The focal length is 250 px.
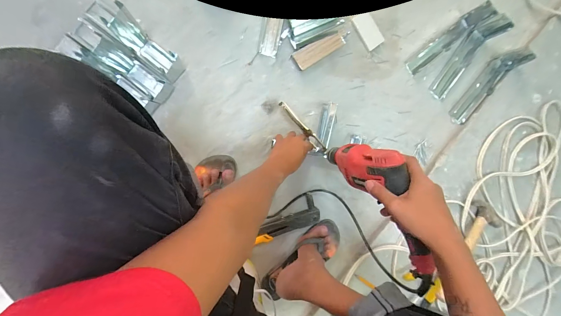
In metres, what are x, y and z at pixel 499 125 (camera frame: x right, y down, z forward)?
(0.637, -0.093, 0.721)

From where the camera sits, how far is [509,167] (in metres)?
0.739

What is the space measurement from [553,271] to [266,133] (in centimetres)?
103.7

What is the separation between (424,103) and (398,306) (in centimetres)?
55.0

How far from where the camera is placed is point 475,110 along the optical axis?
0.725m

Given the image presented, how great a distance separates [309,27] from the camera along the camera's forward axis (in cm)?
62.6

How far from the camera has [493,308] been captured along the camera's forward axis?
27.2 centimetres

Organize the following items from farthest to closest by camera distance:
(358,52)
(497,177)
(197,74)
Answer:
(497,177) → (358,52) → (197,74)

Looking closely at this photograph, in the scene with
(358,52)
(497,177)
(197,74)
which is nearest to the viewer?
(197,74)

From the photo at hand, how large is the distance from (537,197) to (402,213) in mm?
764

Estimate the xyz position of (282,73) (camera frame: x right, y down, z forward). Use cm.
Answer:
(0.4, -21.8, 63.9)

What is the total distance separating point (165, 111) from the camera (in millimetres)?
581

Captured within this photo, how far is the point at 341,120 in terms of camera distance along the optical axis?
690 mm

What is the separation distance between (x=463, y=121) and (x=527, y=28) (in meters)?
0.347

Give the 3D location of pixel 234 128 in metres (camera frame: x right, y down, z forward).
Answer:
(-0.117, -0.074, 0.631)

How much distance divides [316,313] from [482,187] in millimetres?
609

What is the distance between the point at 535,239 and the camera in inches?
30.13

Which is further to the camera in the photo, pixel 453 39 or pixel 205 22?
pixel 453 39

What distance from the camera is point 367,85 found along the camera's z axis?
2.267ft

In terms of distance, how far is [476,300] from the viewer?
10.87 inches

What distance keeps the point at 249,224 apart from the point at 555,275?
44.02 inches

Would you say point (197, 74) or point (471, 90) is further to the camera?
point (471, 90)

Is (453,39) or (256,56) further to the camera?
(453,39)
